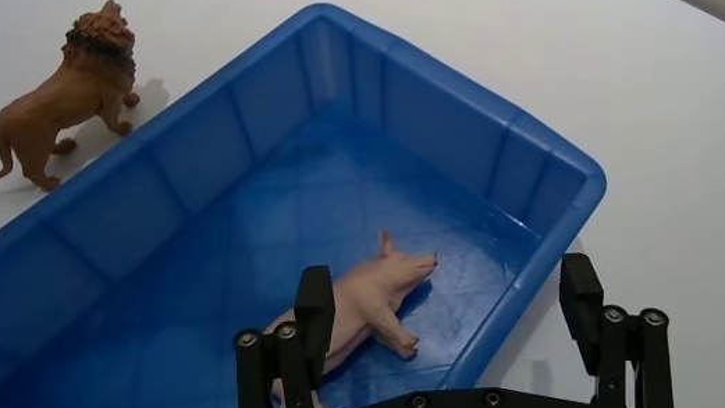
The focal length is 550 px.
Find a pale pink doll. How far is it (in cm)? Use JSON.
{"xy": [359, 307], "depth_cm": 24.1}
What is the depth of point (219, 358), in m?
0.251
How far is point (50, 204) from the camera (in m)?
0.217
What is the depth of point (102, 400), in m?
0.239
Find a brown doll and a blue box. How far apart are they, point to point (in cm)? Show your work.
Brown doll: pixel (71, 89), depth ≈ 28.1 cm
Blue box: pixel (447, 82), depth ≈ 26.8 cm
Offset across the image ≈ 19.3 cm
Depth offset = 28.1 − 26.8 = 1.3 cm
Distance = √(offset across the image² + depth offset²) = √(19.3² + 1.3²) = 19.3 cm
